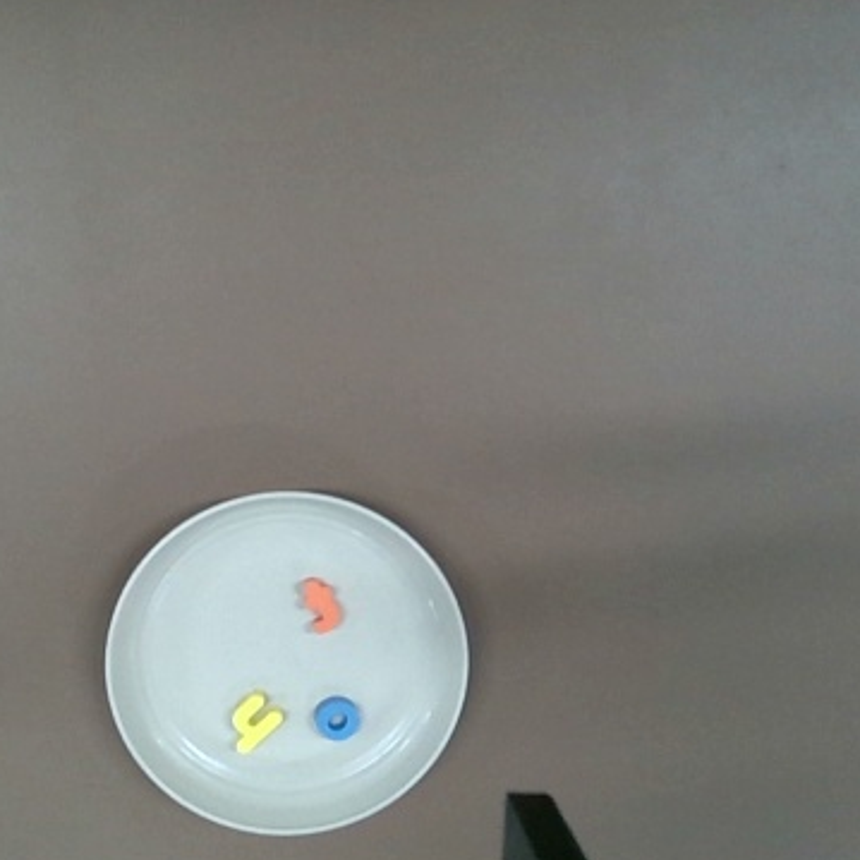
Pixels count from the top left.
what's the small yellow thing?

a letter y shape

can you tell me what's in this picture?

a pale round plate sits on a brownish-grey surface with three small colorful pieces on it: an orange seahorse-like shape, a yellow y-shaped letter and a blue ring.

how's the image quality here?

a bit soft and grainy

Does the hand's line of travel pass the beige plate seen at (178, 614) at a distance of 4 cm or less? Return a boolean.

false

Forward gap along the tool axis between gripper tips and the beige plate seen at (178, 614)?

35.2 cm

